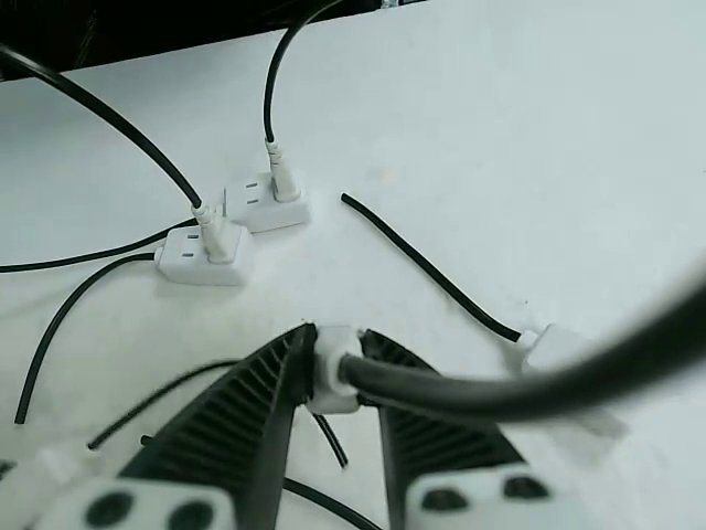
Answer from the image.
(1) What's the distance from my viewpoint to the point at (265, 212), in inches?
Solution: 10.9
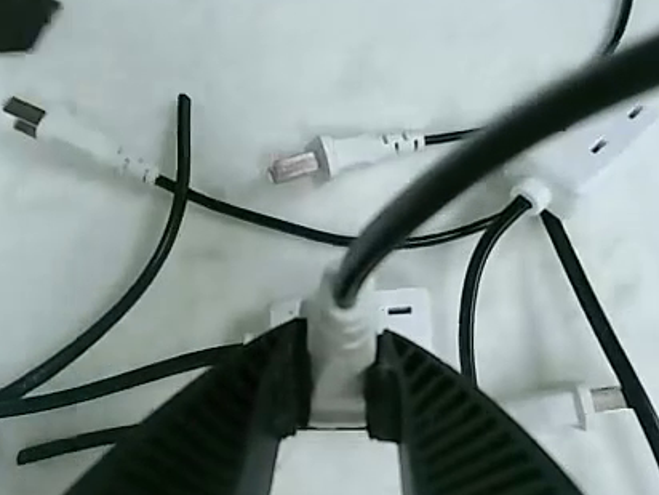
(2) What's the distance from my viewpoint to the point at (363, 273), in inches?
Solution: 4.6
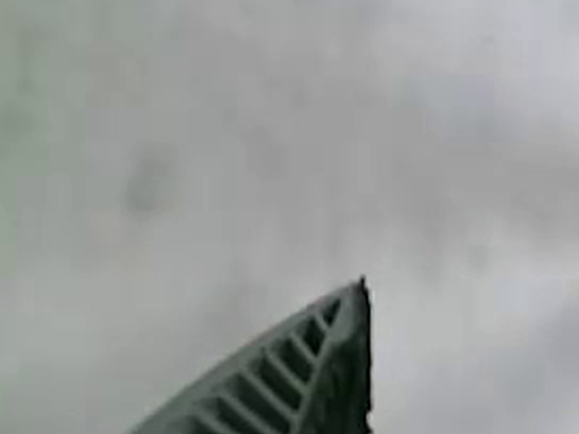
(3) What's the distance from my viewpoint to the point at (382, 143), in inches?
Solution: 5.5
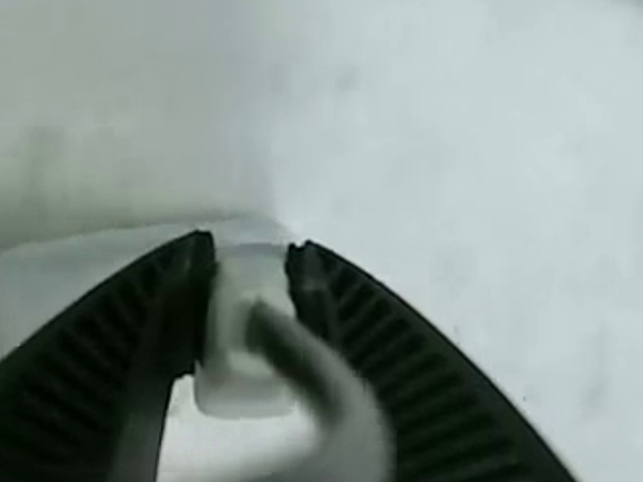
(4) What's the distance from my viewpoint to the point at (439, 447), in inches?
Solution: 3.7
